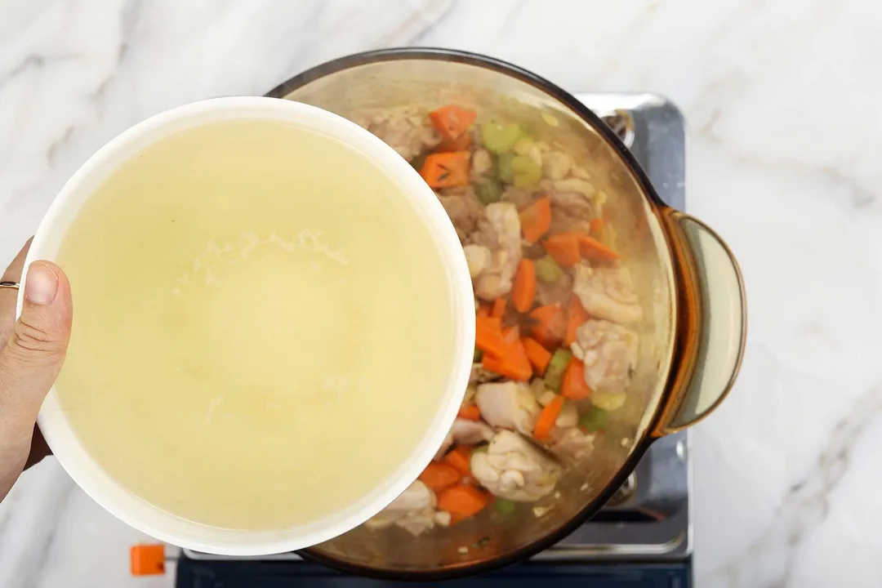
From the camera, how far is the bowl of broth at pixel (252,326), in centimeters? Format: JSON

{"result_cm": 39}

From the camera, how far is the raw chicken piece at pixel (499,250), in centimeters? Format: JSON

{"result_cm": 46}

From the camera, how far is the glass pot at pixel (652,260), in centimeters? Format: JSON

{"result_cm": 47}

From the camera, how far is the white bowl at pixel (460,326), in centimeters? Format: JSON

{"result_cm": 38}

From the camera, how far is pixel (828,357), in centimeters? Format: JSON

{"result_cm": 59}

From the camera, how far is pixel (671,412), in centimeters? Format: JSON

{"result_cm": 45}

